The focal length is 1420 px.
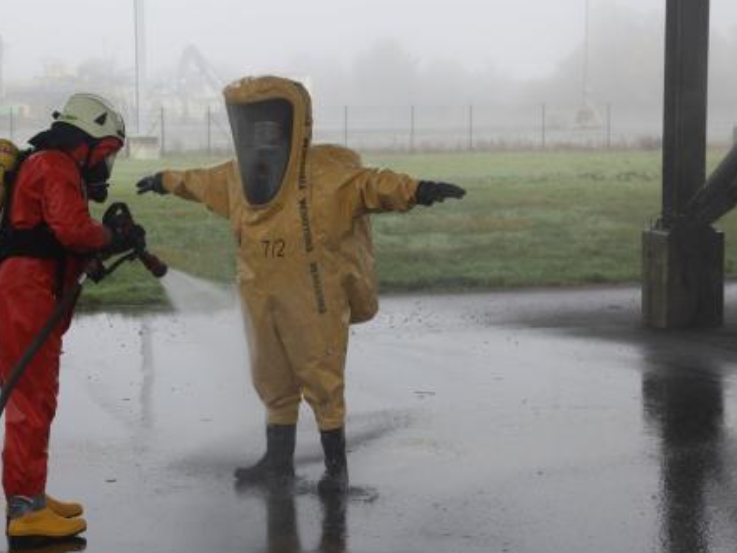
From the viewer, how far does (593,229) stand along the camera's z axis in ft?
64.0

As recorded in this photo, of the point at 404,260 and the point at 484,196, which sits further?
the point at 484,196

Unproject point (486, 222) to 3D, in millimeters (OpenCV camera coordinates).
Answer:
(1653, -755, 20077)

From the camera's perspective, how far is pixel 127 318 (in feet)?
39.6

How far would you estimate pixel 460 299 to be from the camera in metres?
13.3

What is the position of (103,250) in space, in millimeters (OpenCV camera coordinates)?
(-1098, -108, 5854)

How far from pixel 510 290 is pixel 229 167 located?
303 inches

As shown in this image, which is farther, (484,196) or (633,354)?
(484,196)

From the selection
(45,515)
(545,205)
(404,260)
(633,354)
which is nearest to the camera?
(45,515)

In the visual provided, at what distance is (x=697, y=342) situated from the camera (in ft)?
34.7

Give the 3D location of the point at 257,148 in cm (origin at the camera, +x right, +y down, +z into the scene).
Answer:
(-50, -58, 645)

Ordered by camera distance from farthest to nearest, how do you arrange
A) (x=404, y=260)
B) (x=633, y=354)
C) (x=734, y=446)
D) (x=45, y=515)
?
(x=404, y=260)
(x=633, y=354)
(x=734, y=446)
(x=45, y=515)

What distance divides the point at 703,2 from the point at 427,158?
1830cm

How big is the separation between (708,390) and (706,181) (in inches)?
102

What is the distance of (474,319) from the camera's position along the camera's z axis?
11.9m

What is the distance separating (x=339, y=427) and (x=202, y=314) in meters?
6.01

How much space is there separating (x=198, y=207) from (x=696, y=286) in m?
11.1

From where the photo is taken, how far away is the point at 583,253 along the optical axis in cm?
1710

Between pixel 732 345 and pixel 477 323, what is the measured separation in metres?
2.15

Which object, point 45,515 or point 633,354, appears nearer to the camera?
point 45,515

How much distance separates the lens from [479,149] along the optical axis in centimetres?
3125

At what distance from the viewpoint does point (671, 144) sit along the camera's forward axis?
10.9 m

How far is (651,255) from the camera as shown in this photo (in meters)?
11.2
